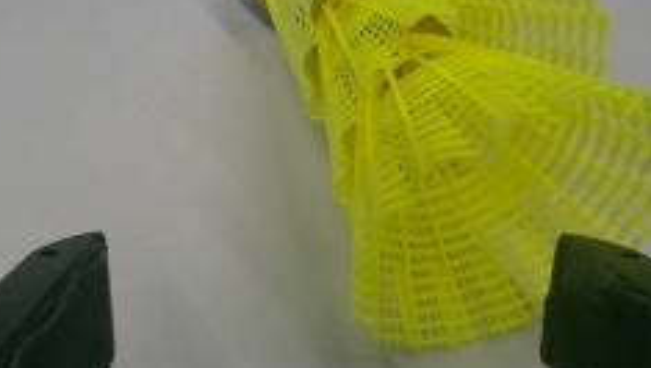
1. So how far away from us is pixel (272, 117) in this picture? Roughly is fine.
16cm
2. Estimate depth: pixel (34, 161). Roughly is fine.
15cm
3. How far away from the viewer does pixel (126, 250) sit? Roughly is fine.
13cm
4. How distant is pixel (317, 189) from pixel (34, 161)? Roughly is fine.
7cm
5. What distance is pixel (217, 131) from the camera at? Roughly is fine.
16cm
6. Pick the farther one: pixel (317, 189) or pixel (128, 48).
pixel (128, 48)
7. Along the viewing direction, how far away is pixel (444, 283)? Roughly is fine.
13cm
